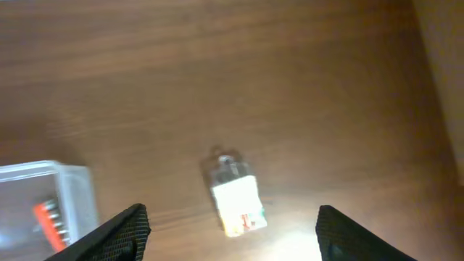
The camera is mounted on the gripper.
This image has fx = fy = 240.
Taking max over x of the image's centre point and the orange strip near (40, 212), which would be picked, the centre or the object?
=> The centre.
If the camera pans right, will the container near (38, 181) drift toward the middle of the frame?
=> No.
